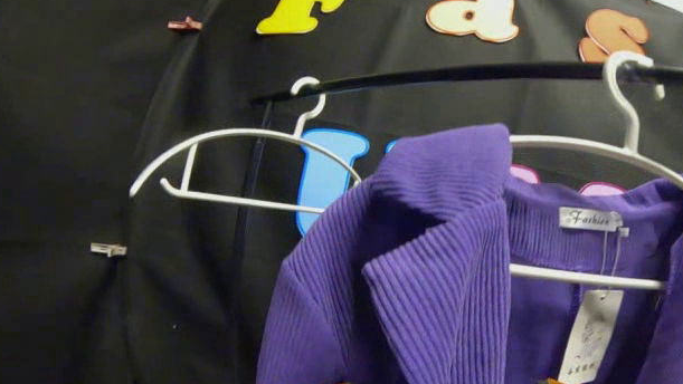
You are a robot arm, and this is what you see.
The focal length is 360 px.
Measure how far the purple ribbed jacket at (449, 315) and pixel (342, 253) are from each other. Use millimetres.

76 millimetres.

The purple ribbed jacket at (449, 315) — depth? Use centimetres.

13.7 centimetres.

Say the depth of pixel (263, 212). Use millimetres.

871 millimetres.

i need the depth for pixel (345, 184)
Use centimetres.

79.8 centimetres.

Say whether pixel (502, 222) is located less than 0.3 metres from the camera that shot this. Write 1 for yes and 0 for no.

1

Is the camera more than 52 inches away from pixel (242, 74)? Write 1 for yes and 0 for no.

0

